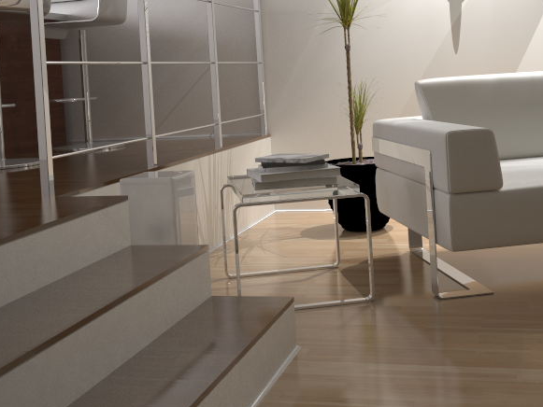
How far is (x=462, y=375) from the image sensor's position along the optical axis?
2.13 metres

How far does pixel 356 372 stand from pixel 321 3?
2800mm

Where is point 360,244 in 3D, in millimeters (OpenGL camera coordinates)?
(405, -180, -3771)

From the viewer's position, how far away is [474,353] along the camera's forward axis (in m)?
2.29

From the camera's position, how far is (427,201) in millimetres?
2809

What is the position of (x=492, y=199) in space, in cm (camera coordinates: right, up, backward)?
(71, 1, -264)

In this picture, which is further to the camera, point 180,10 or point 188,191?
point 180,10

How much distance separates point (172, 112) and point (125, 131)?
33 centimetres

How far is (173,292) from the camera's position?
2.21m

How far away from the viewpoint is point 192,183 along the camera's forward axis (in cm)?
281

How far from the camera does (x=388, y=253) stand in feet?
11.6

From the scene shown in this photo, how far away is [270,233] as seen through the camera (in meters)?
4.15

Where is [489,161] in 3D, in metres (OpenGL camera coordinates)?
(0.70, 0.14, -2.62)

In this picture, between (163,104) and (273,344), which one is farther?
(163,104)

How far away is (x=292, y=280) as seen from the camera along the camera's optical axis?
3203mm

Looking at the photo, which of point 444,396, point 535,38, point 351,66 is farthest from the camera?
point 351,66

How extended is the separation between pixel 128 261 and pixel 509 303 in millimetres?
1248

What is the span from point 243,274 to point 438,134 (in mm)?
1053

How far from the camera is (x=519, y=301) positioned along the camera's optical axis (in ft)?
8.93

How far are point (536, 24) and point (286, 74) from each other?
1411 mm

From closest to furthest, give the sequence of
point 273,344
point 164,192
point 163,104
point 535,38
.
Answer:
point 273,344
point 164,192
point 535,38
point 163,104

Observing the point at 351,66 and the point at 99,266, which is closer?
the point at 99,266

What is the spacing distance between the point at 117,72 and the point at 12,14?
138 centimetres
